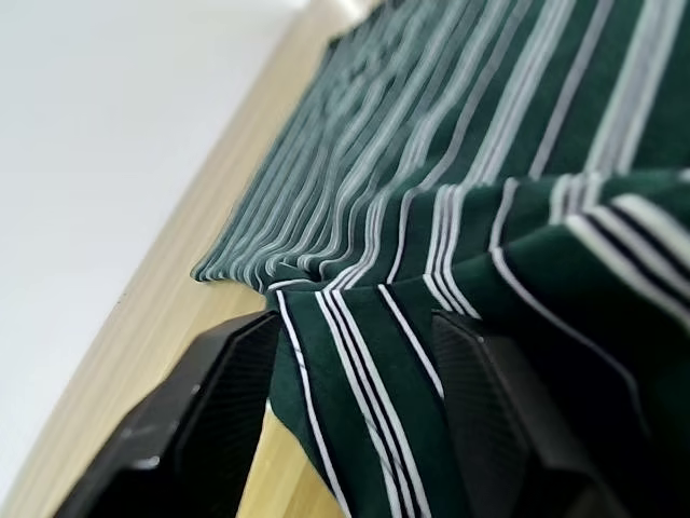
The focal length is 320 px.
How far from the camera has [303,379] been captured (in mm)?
133

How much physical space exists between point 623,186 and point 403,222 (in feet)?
0.26

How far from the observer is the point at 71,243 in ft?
1.72

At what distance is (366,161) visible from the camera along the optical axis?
0.21 metres

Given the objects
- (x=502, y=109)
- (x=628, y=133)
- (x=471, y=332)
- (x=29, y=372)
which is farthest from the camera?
(x=29, y=372)

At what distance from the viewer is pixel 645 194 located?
7.2cm

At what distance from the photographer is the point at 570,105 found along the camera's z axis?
12.6 cm

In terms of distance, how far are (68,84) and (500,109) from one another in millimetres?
673

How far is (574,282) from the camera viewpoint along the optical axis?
7.5 cm

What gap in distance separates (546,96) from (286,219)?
192mm

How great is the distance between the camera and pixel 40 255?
50.2 cm

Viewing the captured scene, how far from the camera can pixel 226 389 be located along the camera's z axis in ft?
0.22

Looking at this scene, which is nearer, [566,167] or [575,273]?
[575,273]

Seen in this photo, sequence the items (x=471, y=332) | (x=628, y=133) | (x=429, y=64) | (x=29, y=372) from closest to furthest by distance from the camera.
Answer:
(x=471, y=332) < (x=628, y=133) < (x=429, y=64) < (x=29, y=372)

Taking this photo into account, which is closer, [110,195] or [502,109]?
[502,109]

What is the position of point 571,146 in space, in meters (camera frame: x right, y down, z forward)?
(0.082, -0.049, 0.121)

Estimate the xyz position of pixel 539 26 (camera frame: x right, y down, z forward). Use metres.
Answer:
(0.090, -0.120, 0.153)

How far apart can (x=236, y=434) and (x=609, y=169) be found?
137 millimetres

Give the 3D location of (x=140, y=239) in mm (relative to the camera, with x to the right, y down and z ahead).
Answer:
(-371, -72, 580)

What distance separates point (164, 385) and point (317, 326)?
0.262ft

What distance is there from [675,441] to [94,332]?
2.239 feet

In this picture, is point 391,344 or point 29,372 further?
point 29,372

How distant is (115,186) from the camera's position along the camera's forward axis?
0.56m
